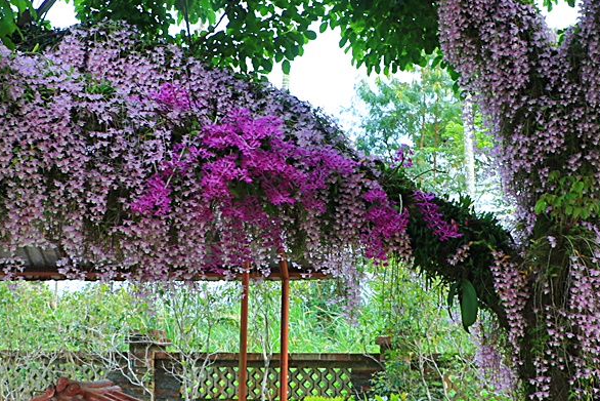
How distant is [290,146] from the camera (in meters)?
5.06

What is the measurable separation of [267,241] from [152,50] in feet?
5.26

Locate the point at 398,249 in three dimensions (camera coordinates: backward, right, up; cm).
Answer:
(-526, 67, -33)

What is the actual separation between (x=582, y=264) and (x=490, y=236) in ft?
2.02

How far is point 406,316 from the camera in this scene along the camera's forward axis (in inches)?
383

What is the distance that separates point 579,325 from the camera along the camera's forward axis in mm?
4817

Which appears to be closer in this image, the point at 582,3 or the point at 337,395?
the point at 582,3

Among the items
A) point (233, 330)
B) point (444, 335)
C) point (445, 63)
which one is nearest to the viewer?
point (445, 63)

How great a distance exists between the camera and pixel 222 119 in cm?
499

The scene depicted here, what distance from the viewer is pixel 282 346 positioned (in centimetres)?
698

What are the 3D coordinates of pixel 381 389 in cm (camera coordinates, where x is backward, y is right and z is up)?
(-957, 100, -231)

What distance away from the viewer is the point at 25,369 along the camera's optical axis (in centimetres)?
1099

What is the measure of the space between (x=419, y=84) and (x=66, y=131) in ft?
61.6

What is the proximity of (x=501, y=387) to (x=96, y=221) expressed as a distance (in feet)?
9.44

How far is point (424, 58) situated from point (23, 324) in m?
6.94

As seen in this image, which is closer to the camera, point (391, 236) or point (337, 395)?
point (391, 236)

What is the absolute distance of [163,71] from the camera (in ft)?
17.2

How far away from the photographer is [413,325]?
960cm

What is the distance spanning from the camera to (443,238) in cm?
520

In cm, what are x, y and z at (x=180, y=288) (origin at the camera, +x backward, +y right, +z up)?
(-703, -107, -79)

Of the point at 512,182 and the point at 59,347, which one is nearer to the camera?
the point at 512,182

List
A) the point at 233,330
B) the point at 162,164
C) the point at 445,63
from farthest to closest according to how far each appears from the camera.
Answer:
the point at 233,330, the point at 445,63, the point at 162,164

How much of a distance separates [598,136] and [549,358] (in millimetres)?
1434
